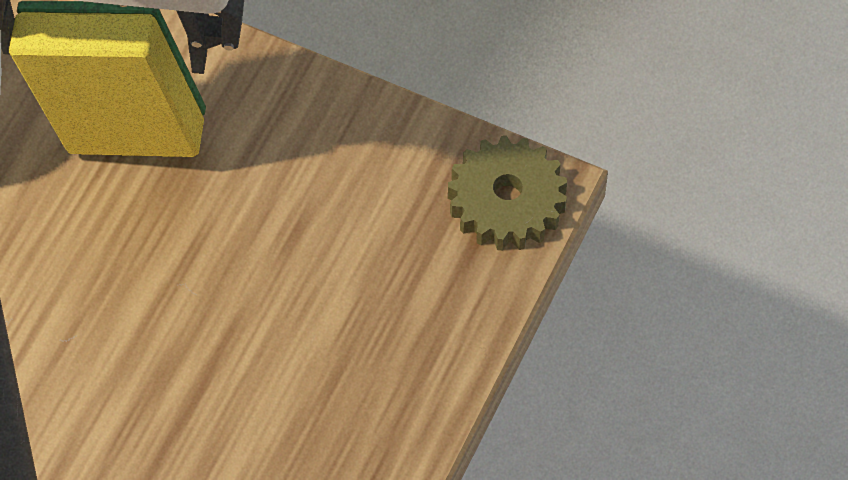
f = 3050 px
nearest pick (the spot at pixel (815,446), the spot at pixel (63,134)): The spot at pixel (63,134).
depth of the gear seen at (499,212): 1.50m.
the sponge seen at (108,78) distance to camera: 1.44m.
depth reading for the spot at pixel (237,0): 1.39m.
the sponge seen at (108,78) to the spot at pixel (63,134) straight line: 0.07m.
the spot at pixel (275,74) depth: 1.55m.
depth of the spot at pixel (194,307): 1.49m.
